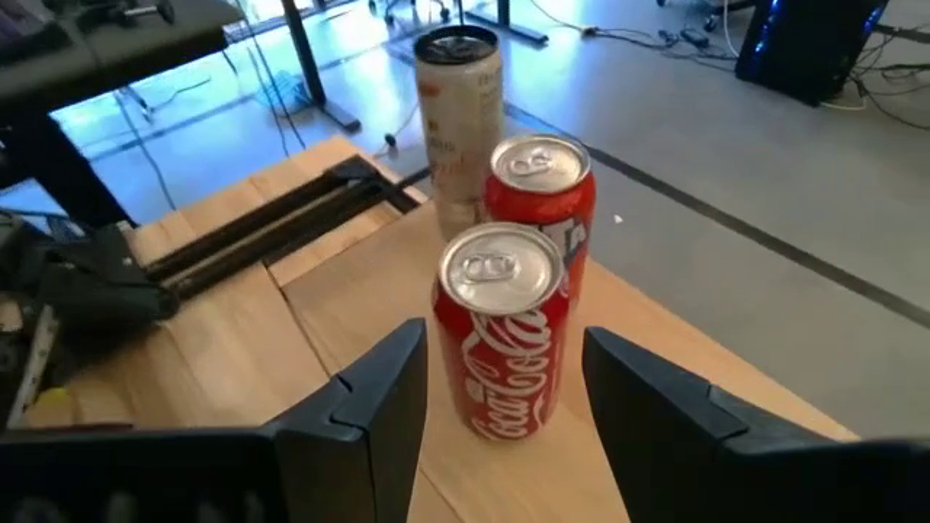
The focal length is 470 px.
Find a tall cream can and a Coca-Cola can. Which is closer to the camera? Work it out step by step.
Tall cream can: pixel (458, 95), depth ≈ 29.2 cm
Coca-Cola can: pixel (500, 342), depth ≈ 20.0 cm
Depths: 20.0 < 29.2
Closer: Coca-Cola can
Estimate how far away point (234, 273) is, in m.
0.586
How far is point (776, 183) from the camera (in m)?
1.952
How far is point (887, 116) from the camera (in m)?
2.245
